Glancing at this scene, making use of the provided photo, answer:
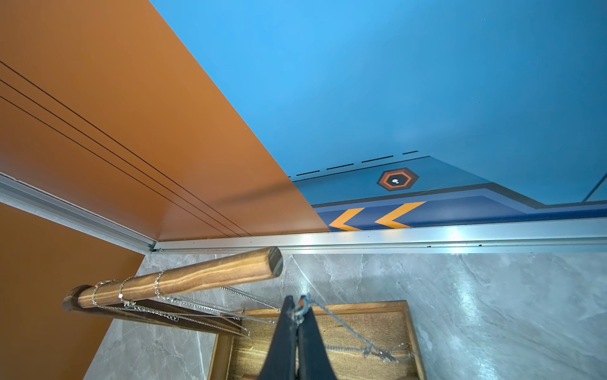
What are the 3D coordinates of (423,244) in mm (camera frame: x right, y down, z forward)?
(194, 83, 323)

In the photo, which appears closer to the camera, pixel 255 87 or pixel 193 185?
pixel 255 87

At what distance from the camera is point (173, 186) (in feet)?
1.245

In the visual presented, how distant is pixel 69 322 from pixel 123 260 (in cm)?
16.1

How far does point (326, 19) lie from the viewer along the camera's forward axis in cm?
14.7

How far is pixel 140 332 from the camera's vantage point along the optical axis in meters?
0.494

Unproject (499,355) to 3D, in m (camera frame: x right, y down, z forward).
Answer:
(0.217, 0.169, 0.228)

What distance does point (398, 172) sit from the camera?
0.845 feet

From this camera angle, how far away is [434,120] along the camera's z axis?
19.6cm

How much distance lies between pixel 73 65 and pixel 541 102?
420 mm

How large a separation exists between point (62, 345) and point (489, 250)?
888 millimetres

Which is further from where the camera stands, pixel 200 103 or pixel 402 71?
pixel 200 103

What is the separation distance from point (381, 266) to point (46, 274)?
2.464 feet

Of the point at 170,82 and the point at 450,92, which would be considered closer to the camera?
the point at 450,92

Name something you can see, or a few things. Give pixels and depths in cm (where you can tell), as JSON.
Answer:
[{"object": "long crossbar", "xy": [197, 276], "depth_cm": 14.7}, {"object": "silver necklace", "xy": [385, 355]}]

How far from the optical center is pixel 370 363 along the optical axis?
0.890 ft

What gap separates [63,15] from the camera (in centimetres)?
17.3

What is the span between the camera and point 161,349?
0.440 meters
